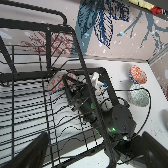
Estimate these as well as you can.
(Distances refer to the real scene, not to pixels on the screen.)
Checking: how far is point (107, 14) from point (157, 140)? Roughly is fine.
60 cm.
how far is it point (130, 40) to point (3, 79)
Roughly is fine.
61 cm.
What depth would a depth sensor at the camera report for point (66, 136)? Roughly is fine.
33 cm.
What's the depth of point (157, 140) in this frame? Roughly is fine.
44 cm.
If you stretched a string from point (131, 33) straight to point (66, 136), how long would it be? Roughly is fine.
56 cm.
What distance is point (130, 40) from the camera at? Roughly is fine.
54 cm.
In this image, is point (22, 78) over 20 cm away from the camera?
Yes.
How far into the scene is point (107, 14), counting from the camera? Roughly is fine.
40 cm.
